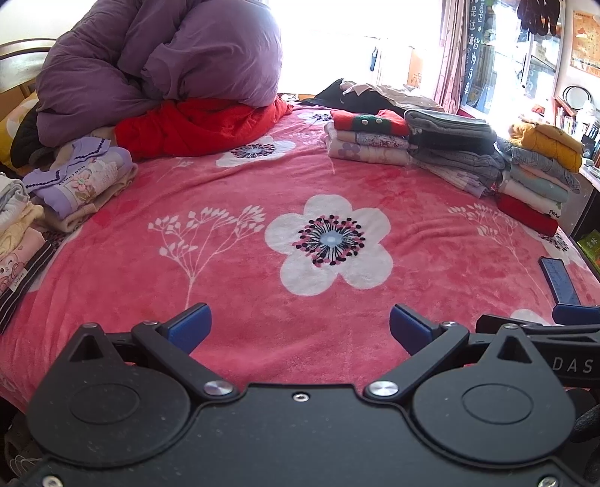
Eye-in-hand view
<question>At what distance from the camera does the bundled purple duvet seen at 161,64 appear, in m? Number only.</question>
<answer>0.561</answer>
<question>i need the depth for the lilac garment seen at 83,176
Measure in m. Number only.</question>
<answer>0.411</answer>
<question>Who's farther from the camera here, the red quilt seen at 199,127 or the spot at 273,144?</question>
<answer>spot at 273,144</answer>
